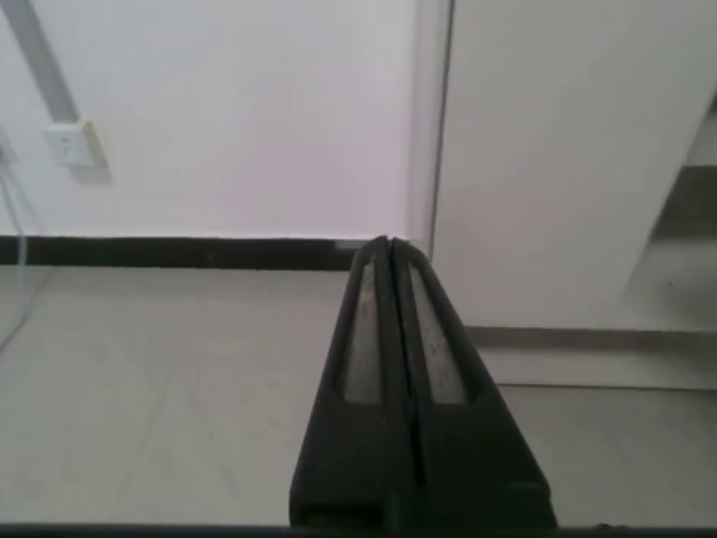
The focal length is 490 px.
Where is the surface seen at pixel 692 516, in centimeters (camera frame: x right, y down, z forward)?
(39.6, 29.4, 57.0)

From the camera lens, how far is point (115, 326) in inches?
30.74

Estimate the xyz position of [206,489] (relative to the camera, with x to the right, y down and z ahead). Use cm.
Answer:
(-19.0, 27.5, 59.2)

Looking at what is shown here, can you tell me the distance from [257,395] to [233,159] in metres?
0.359

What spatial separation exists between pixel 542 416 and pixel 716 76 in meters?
0.451

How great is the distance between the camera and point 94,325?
78.5 cm

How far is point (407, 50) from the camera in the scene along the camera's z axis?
2.078ft

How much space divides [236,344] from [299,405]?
0.498 ft

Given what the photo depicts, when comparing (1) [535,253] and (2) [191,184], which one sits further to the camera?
(2) [191,184]

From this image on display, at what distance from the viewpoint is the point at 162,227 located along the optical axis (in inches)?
32.50

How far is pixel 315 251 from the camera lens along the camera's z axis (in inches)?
32.76

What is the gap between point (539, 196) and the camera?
1.605 feet

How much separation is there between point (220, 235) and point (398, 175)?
1.055 feet

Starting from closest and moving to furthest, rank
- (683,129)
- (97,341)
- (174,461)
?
(683,129)
(174,461)
(97,341)

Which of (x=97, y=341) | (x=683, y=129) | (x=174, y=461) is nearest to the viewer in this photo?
(x=683, y=129)

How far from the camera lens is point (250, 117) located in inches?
27.71

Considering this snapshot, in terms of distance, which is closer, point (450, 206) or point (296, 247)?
point (450, 206)

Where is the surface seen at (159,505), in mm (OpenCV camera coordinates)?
(-247, 292, 582)

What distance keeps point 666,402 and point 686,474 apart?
10.9cm

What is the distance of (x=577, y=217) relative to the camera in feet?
1.659

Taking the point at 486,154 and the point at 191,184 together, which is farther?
the point at 191,184

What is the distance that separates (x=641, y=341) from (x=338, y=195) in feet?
1.684

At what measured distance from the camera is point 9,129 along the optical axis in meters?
0.730
